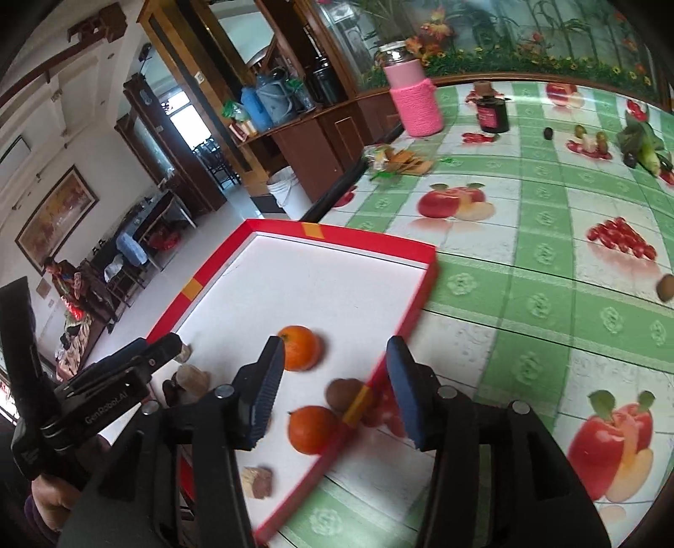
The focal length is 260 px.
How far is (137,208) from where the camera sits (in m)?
3.29

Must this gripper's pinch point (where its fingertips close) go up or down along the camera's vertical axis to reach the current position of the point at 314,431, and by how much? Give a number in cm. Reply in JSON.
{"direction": "down", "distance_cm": 5.0}

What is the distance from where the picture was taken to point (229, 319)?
25.9cm

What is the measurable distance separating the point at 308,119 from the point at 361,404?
1.48 m

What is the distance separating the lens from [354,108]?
1.21 metres

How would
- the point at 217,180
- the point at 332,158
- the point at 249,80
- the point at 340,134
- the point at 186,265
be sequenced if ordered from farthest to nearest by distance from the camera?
the point at 217,180 > the point at 186,265 > the point at 249,80 > the point at 332,158 > the point at 340,134

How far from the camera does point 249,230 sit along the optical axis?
343 millimetres

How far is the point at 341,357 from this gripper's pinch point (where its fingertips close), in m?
0.06

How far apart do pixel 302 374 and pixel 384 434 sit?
3.04 inches

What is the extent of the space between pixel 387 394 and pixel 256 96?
1755mm

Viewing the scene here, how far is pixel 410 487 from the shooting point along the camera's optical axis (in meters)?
0.11

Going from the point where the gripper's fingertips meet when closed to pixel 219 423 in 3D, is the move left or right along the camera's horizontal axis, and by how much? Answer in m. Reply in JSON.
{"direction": "left", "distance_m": 0.034}

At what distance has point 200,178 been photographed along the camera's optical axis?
3135 mm

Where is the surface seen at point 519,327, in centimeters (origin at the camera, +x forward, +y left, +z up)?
(14.3, -12.7, -3.4)

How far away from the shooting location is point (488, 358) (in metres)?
0.14

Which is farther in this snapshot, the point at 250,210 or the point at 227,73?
the point at 250,210

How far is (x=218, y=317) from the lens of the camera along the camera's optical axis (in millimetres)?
269

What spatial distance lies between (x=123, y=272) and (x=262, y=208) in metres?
2.39

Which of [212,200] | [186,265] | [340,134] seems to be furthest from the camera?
[212,200]

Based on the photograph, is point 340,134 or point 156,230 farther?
point 156,230

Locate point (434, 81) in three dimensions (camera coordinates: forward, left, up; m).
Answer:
(0.896, -0.471, 0.929)

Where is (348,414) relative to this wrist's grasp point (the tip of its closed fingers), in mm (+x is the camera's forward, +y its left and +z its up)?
(0, -7, -39)

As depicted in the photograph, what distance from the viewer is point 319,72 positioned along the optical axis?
3.527ft

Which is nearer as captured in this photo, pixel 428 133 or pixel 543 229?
pixel 543 229

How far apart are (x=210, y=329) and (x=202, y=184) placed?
3658mm

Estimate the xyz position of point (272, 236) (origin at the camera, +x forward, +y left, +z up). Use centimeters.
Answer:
(32.9, 8.0, 5.4)

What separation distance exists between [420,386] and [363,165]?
1.273ft
